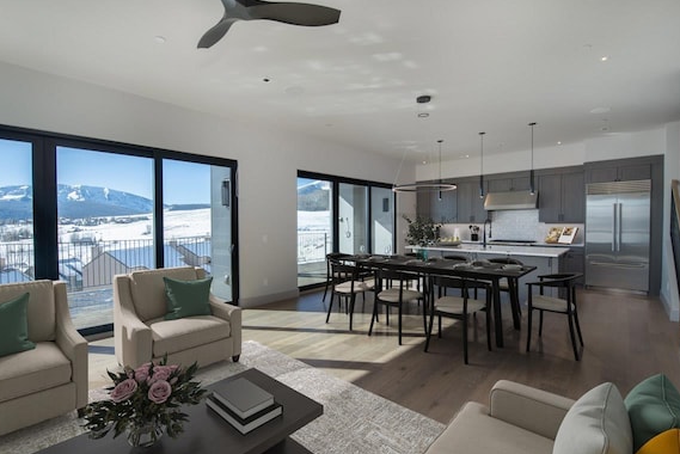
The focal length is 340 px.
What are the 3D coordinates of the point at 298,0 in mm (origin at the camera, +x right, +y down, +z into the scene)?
(-310, -1652, 2533)

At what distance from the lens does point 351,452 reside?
2.06 meters

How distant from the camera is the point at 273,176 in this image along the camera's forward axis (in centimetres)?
585

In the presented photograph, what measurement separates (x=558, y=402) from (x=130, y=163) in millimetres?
4851

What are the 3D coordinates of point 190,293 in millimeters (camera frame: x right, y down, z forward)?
(-1489, 660, 3344)

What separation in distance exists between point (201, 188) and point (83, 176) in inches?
59.3

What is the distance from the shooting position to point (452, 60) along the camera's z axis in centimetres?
346

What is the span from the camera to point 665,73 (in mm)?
3871

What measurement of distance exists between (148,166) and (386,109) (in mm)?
3341

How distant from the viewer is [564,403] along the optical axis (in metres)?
1.50

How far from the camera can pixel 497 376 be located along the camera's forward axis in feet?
10.1

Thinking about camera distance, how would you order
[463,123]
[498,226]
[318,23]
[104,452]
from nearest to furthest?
[104,452]
[318,23]
[463,123]
[498,226]

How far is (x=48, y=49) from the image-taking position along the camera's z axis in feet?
10.1

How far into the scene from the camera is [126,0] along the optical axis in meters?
2.43

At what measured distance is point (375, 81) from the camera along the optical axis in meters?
3.97

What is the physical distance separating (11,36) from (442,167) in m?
8.50

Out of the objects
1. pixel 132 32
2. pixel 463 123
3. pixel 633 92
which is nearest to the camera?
pixel 132 32

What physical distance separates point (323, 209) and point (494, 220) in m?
4.41

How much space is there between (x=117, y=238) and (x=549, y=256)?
19.6 feet

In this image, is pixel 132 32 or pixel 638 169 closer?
pixel 132 32

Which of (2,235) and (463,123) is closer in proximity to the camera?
(2,235)

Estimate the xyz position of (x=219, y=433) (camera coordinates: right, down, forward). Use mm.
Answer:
(-579, 985, 1601)

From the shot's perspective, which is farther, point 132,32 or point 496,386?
point 132,32
